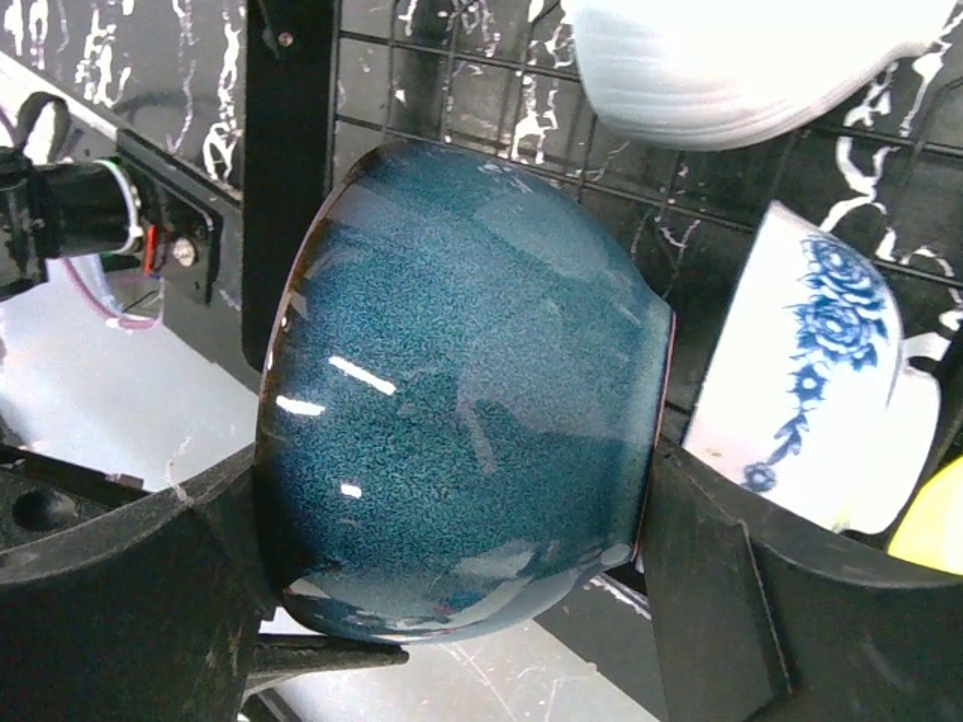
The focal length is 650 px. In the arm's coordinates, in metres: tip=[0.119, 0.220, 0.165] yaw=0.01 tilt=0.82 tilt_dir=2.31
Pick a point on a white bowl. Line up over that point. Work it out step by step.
White bowl: at (709, 74)
Spot straight below the gripper: (690, 320)
Gap right in the image ≈ 0.035 m
Gap up in the image ≈ 0.080 m
Image right, in the arm's axes = (cos(yaw), sin(yaw)) = (cos(0.01), sin(0.01)) = (1.000, 0.010)
Image up, in the arm's axes = (-sin(yaw), cos(yaw)) = (-0.010, 1.000)
Move = gap right * image right + gap up * image up = 0.035 * (1.000, 0.010) + 0.080 * (-0.010, 1.000) = (0.034, 0.080) m
Goal = tip + move = (0.119, 0.220) + (0.034, 0.080) = (0.153, 0.300) m
Length of the move = sqrt(0.034^2 + 0.080^2) = 0.087 m
Already lined up (within 0.02 m)? 0.087 >= 0.02, so no
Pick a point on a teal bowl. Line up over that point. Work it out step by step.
Teal bowl: at (465, 364)
Spot straight below the gripper: (690, 320)
Gap right in the image ≈ 0.020 m (as if seen from straight overhead; perspective puts the point's pixel left of the landing spot)
Gap up in the image ≈ 0.029 m (as if seen from straight overhead; perspective puts the point's pixel below the landing spot)
Image right, in the arm's axes = (cos(yaw), sin(yaw)) = (cos(0.01), sin(0.01)) = (1.000, 0.010)
Image up, in the arm's axes = (-sin(yaw), cos(yaw)) = (-0.010, 1.000)
Move = gap right * image right + gap up * image up = 0.020 * (1.000, 0.010) + 0.029 * (-0.010, 1.000) = (0.020, 0.029) m
Goal = tip + move = (0.119, 0.220) + (0.020, 0.029) = (0.139, 0.249) m
Length of the move = sqrt(0.020^2 + 0.029^2) = 0.035 m
Already lined up (within 0.02 m)? 0.035 >= 0.02, so no
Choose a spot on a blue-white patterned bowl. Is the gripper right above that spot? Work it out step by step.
Blue-white patterned bowl: at (807, 360)
Spot straight below the gripper: (690, 320)
Gap right in the image ≈ 0.062 m
Gap up in the image ≈ 0.018 m (as if seen from straight overhead; perspective puts the point's pixel below the landing spot)
Image right, in the arm's axes = (cos(yaw), sin(yaw)) = (cos(0.01), sin(0.01)) = (1.000, 0.010)
Image up, in the arm's axes = (-sin(yaw), cos(yaw)) = (-0.010, 1.000)
Move = gap right * image right + gap up * image up = 0.062 * (1.000, 0.010) + 0.018 * (-0.010, 1.000) = (0.062, 0.019) m
Goal = tip + move = (0.119, 0.220) + (0.062, 0.019) = (0.181, 0.239) m
Length of the move = sqrt(0.062^2 + 0.019^2) = 0.065 m
Lined up (within 0.02 m)? 0.065 >= 0.02, so no
